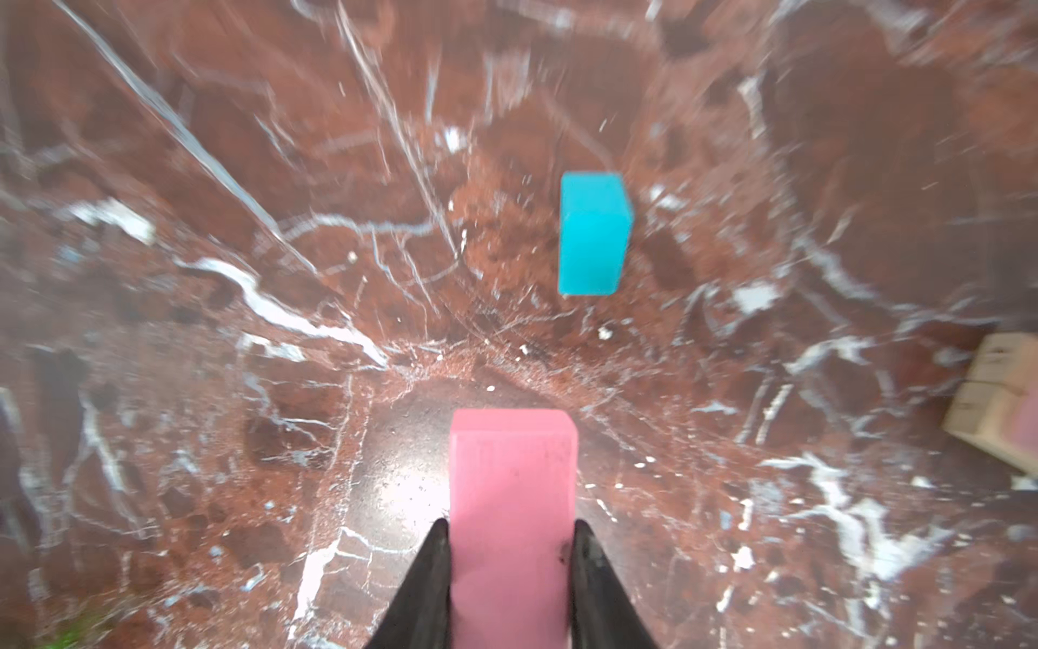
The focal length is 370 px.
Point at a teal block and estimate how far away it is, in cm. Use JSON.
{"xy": [592, 233], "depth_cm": 16.7}
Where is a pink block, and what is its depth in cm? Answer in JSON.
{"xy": [512, 494], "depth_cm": 8.0}
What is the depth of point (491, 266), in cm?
19.3
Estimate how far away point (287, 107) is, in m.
0.198
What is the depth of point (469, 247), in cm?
19.3
